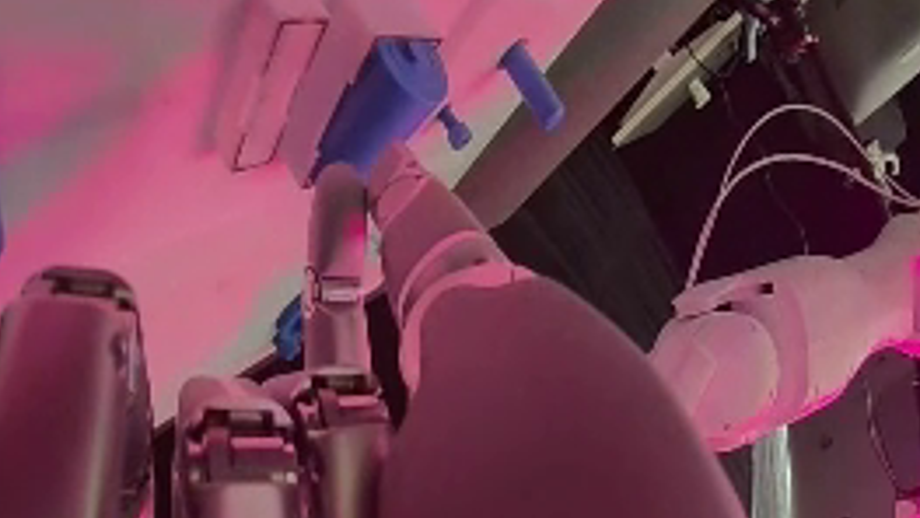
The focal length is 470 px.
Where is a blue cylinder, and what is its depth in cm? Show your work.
Location: (400, 85)
Edge pixels: (346, 90), (415, 131)
Apparent size = √((415 - 346)² + (131 - 90)²) = 80 px
Physical size ≈ 2.7 cm
Depth = focal length × physical size / apparent size = 470 × 2.7 / 80 = 15.9 cm
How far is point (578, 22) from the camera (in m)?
0.289
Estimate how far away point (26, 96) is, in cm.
8.5
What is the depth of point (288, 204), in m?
0.229
